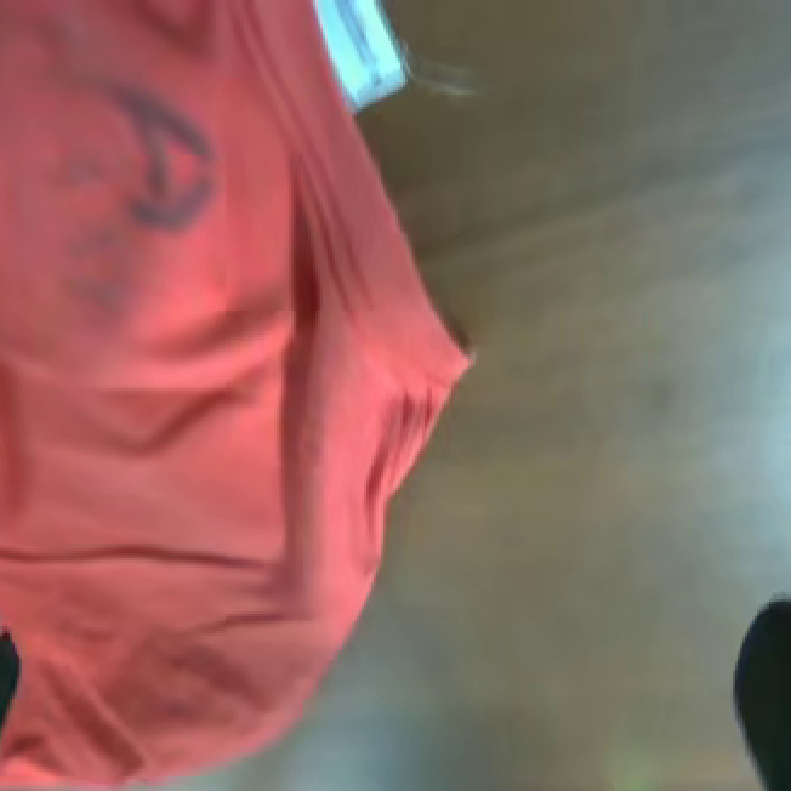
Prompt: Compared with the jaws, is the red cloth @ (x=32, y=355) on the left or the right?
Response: Left

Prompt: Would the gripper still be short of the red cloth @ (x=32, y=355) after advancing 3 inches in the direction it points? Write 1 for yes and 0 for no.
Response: 1

